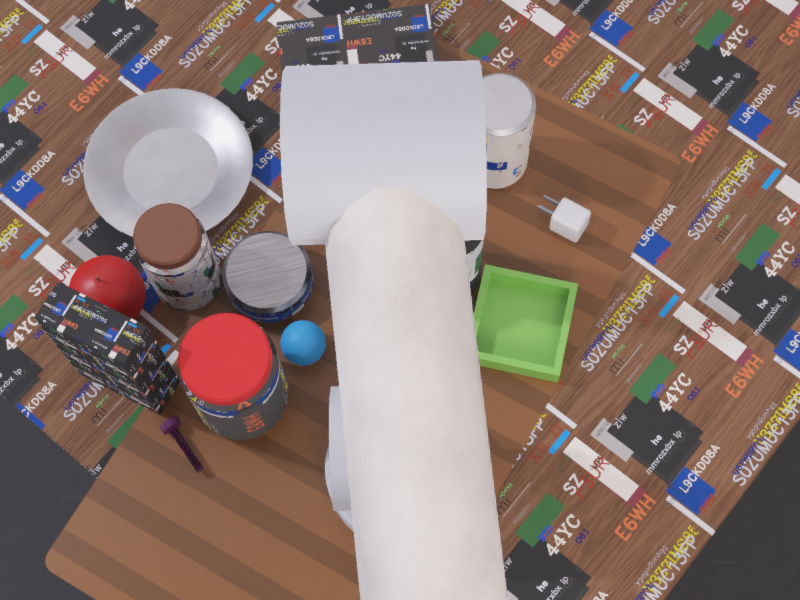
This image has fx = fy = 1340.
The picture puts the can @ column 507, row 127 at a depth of 1.23 meters.
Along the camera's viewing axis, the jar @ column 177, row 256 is 1.20 meters out.
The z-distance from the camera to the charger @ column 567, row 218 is 1.30 meters.
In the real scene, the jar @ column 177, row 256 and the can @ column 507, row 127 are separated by 0.32 meters, point to point.
